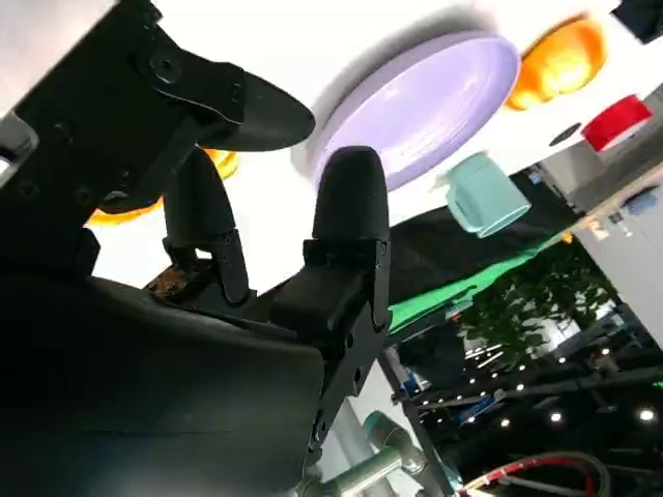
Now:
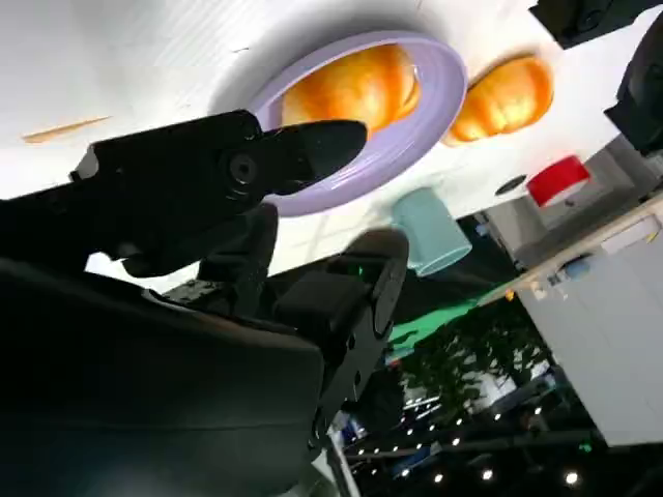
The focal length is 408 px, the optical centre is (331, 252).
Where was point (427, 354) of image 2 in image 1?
[484, 305]
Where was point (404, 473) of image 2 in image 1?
[470, 420]
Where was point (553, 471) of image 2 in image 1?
[625, 410]
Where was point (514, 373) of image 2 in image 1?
[577, 316]
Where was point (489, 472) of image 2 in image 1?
[558, 414]
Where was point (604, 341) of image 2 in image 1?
out of view
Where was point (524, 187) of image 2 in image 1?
[579, 134]
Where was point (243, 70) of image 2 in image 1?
[324, 92]
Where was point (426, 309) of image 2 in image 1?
[484, 263]
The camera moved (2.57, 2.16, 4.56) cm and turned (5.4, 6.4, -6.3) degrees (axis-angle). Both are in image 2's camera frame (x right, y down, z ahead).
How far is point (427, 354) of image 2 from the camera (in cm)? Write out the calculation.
Match in image 1: (484, 305)
Lens distortion: small
Without the rotation = (484, 305) rotated by (-5.4, -6.4, 6.3) degrees = (428, 356)
Shift in y = 356 - 354 = 2 px, too small to triangulate
Depth ≈ 406.4 cm
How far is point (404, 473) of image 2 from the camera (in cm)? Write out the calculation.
Match in image 1: (470, 420)
Lens distortion: small
Without the rotation = (470, 420) rotated by (-5.4, -6.4, 6.3) degrees = (405, 473)
Shift in x = 405 - 404 = 1 px, too small to triangulate
Depth ≈ 448.1 cm
